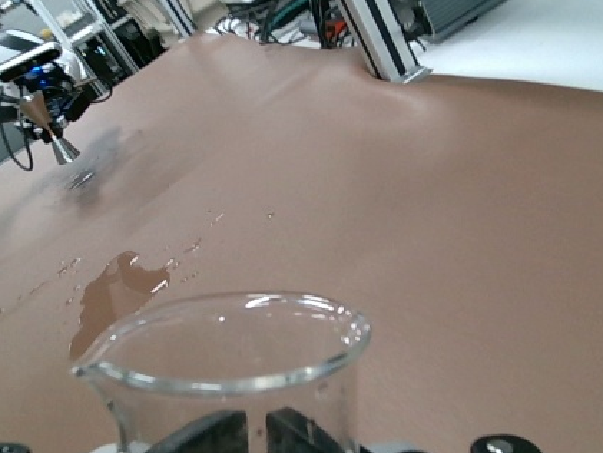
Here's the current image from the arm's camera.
Measured from the camera, the cup seen at (221, 384) is 10.5 cm away.
Seen from the camera, the point at (363, 227) lies at a depth of 45.4 cm.
The estimated depth of the point at (142, 79) from the camera is 148.3 cm.
The z-distance from the camera to the point at (53, 379) is 51.5 cm.
In camera coordinates, the point at (358, 228) has a depth of 45.6 cm.
